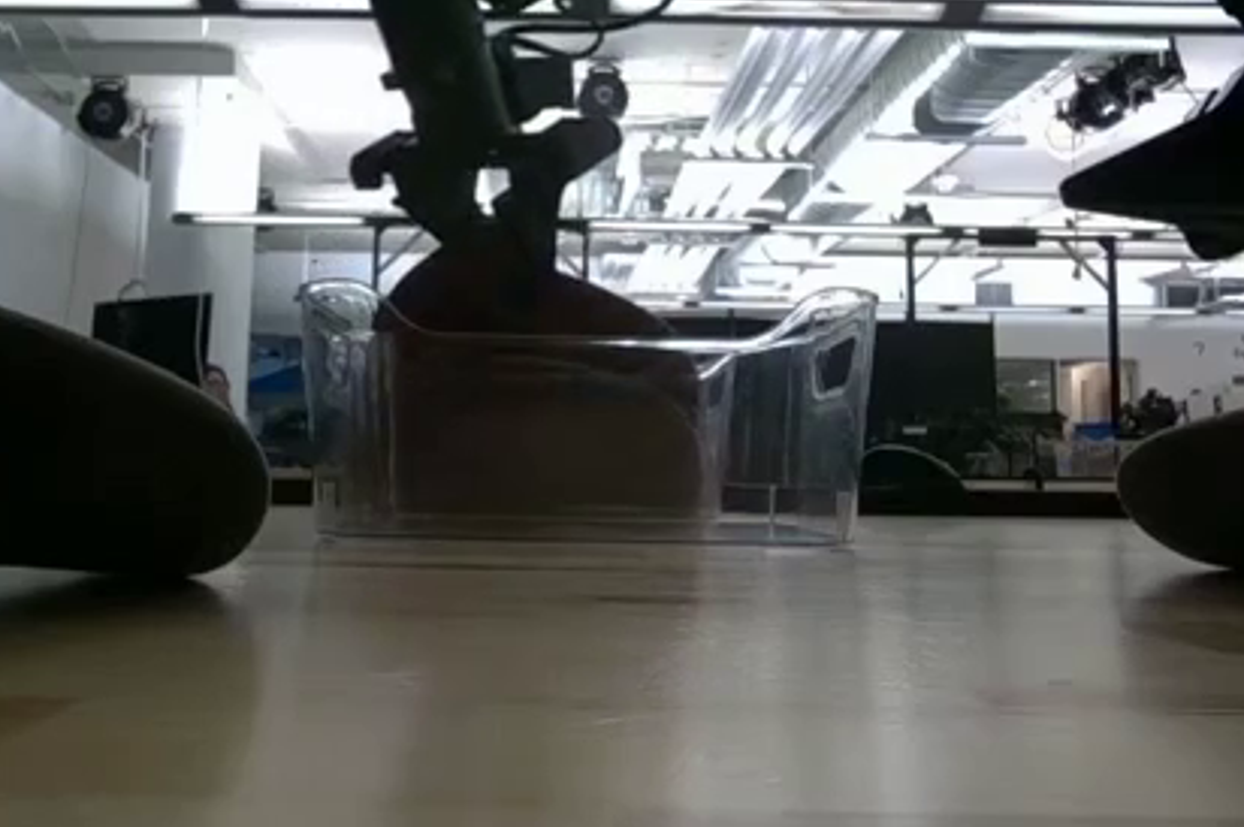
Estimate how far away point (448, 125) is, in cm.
54.4
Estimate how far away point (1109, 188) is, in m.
0.393
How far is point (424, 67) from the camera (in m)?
0.529
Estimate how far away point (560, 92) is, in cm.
59.2
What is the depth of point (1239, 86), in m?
0.370
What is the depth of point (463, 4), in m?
0.524
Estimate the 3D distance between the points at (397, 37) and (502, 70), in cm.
6.6
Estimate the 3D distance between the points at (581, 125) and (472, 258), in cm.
13.8
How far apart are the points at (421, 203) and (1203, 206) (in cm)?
39.3
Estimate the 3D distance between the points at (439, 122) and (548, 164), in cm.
8.0
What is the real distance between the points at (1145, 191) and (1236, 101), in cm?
4.3
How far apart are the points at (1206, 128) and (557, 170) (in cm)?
27.7
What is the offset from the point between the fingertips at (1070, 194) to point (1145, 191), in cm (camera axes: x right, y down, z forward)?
2.1, 0.2, -1.6
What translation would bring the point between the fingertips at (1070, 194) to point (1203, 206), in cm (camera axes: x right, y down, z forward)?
3.8, 0.9, -2.5
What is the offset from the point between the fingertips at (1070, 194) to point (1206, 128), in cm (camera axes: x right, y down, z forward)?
3.8, -2.1, -2.5
